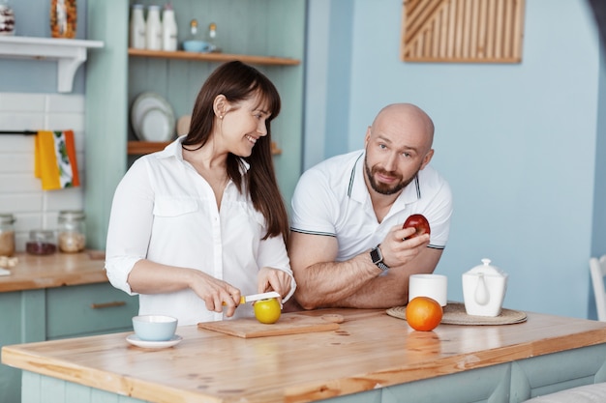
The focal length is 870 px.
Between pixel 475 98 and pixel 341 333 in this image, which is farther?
pixel 475 98

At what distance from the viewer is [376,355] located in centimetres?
189

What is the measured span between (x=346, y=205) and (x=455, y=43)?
1.95 meters

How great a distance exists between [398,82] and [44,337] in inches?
89.0

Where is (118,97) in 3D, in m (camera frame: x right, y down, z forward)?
(-0.81, -0.46, 3.84)

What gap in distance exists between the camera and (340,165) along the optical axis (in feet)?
8.86

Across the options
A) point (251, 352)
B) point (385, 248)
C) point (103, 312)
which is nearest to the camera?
point (251, 352)

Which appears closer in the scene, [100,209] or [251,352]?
[251,352]

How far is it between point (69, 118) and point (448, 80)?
185cm

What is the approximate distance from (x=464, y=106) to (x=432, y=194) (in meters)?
1.66

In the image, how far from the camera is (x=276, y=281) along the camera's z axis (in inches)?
92.0

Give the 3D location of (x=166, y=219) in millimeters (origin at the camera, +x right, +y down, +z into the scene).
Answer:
(-365, 49, 2312)

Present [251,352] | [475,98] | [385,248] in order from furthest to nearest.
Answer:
[475,98]
[385,248]
[251,352]

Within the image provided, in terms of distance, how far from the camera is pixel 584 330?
231 cm

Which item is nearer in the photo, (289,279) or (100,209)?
(289,279)

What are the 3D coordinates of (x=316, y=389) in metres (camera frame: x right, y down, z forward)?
(0.02, 0.34, 1.58)

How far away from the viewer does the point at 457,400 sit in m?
1.94

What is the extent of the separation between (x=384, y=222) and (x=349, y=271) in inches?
10.3

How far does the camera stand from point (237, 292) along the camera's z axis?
2.10 meters

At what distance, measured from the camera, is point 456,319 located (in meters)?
2.34

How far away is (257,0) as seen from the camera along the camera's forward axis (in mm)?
4641

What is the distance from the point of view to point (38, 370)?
1.78 meters

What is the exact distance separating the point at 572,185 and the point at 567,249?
293 millimetres
